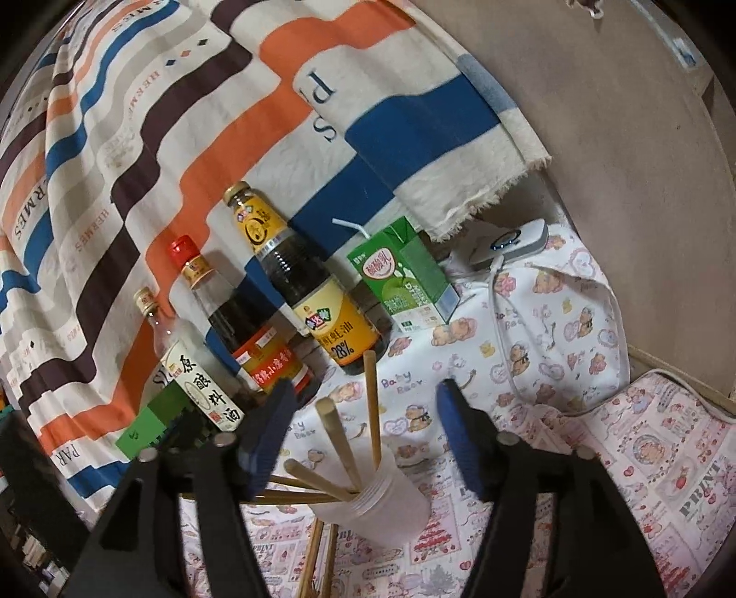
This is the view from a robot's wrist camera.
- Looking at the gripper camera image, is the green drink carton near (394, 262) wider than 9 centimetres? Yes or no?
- no
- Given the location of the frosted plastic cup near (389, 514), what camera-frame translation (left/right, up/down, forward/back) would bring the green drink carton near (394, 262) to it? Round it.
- 1 centimetre left, 22 centimetres down and 5 centimetres back
